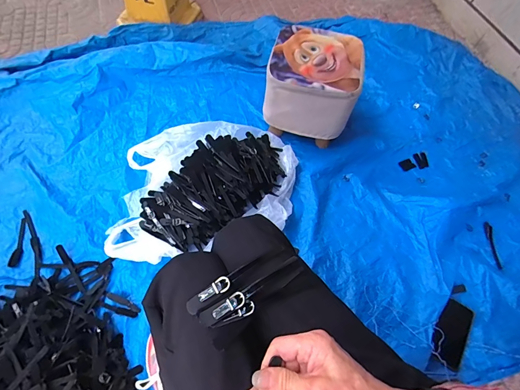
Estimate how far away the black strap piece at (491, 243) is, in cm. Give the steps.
Edge pixels: (486, 221), (498, 269)
Physical size ≈ 14.1 cm
Apparent size = √((498 − 486)² + (269 − 221)²) = 49 px
Focal length ≈ 320 px
Distance = focal length × physical size / apparent size = 320 × 14.1 / 49 = 92.1 cm
